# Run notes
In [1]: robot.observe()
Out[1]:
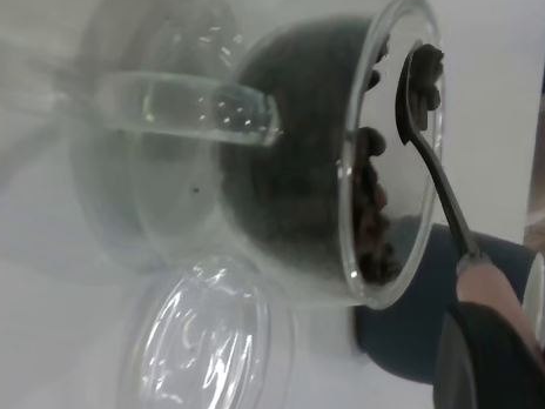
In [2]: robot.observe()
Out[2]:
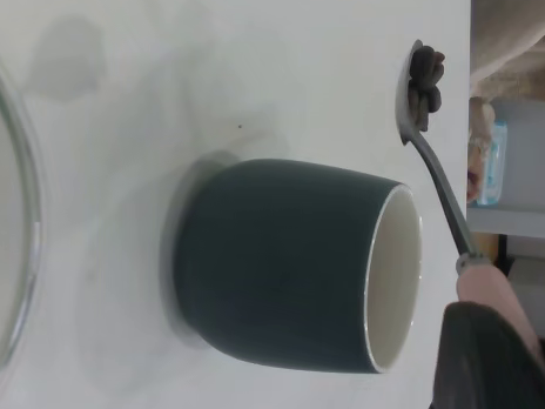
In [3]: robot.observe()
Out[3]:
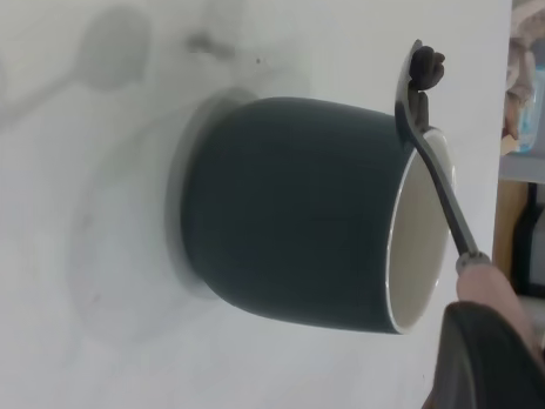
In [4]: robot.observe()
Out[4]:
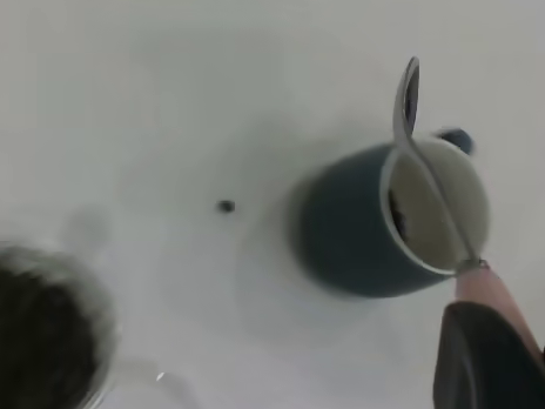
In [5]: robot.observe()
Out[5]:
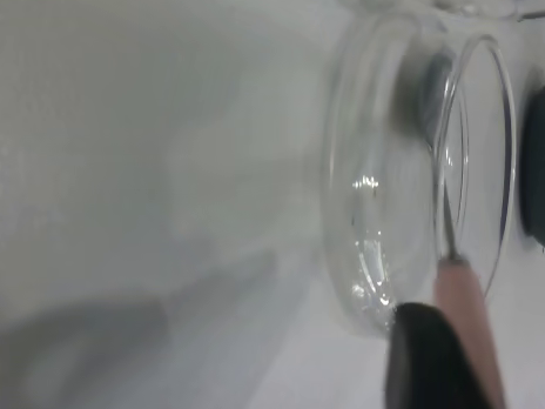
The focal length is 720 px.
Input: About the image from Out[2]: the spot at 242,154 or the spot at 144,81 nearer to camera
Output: The nearer one is the spot at 144,81.
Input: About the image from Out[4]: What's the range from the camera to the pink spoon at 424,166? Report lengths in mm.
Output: I'd estimate 430 mm.
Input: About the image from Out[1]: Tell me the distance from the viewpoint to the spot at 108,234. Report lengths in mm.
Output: 222 mm.
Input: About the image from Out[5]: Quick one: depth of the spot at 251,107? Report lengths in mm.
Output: 142 mm, roughly.
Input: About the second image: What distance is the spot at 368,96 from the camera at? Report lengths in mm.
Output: 534 mm from the camera.
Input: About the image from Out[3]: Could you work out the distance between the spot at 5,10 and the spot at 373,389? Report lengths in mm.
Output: It comes to 430 mm.
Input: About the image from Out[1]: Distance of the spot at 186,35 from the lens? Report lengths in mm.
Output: I'd say 243 mm.
